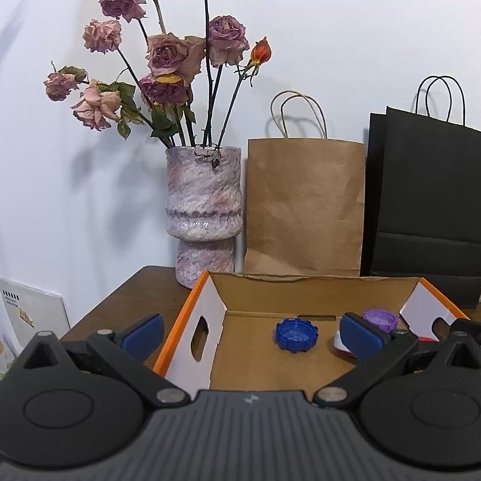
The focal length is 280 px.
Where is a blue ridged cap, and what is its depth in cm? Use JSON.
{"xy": [296, 335], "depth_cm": 32.3}
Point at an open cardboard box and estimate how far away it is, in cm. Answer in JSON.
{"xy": [313, 287], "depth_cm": 38.1}
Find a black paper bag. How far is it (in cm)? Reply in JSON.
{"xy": [434, 200], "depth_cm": 37.2}
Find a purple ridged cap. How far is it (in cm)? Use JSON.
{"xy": [380, 318], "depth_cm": 35.0}
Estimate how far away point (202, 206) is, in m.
0.41
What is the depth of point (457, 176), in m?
0.35
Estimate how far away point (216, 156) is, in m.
0.39
